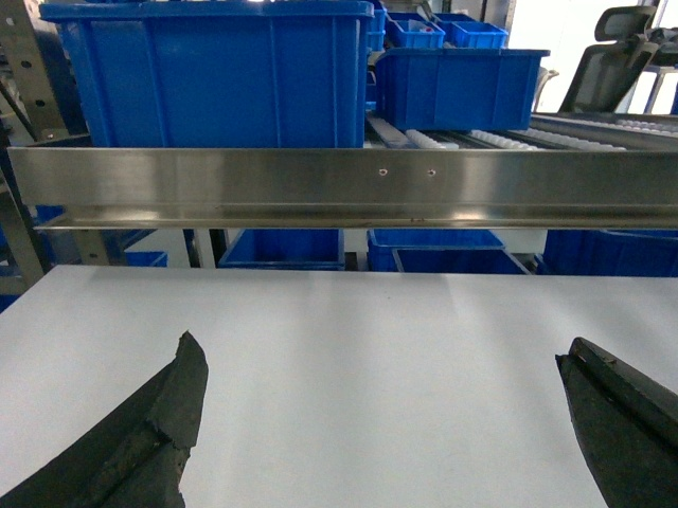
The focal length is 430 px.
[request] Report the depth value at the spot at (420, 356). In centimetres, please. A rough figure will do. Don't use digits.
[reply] forty-seven centimetres
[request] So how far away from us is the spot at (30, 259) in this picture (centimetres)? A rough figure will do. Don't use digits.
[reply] sixty-nine centimetres
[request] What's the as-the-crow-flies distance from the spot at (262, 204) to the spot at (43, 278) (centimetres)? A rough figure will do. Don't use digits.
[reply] thirty-four centimetres
